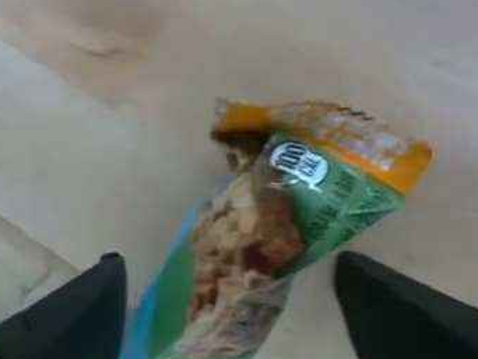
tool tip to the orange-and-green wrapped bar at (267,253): 3 cm
